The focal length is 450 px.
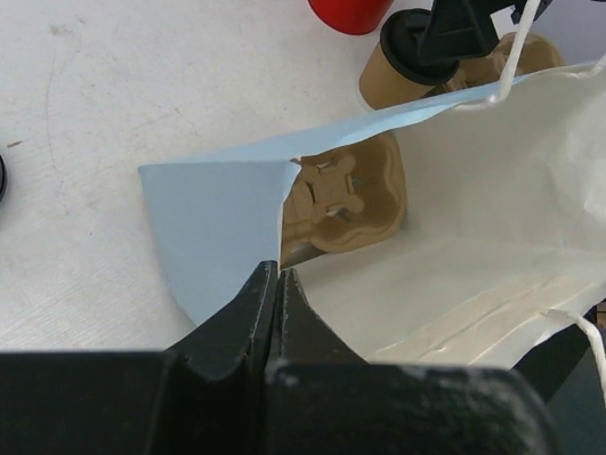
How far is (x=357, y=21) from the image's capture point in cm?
54.2

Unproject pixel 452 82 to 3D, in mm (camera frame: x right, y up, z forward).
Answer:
(166, 161, 499)

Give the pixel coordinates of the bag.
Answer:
(501, 173)

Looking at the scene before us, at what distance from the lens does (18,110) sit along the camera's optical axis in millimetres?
388

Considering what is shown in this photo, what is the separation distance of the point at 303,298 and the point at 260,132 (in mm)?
376

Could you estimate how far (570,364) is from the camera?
1.652 ft

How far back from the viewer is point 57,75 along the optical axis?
411mm

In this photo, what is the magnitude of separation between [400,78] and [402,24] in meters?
0.051

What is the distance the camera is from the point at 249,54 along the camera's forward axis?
496 mm

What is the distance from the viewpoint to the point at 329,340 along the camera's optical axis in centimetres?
8.6

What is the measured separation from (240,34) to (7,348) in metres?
0.384

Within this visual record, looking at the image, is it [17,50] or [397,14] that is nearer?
[17,50]

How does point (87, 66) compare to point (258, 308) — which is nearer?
point (258, 308)

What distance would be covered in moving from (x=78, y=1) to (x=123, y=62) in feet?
0.267

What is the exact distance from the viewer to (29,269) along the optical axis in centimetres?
35.0

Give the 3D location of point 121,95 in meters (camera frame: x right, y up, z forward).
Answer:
(-0.175, 0.128, 0.427)

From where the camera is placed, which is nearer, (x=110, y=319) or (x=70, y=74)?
(x=110, y=319)

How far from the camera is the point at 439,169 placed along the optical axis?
14.60 inches
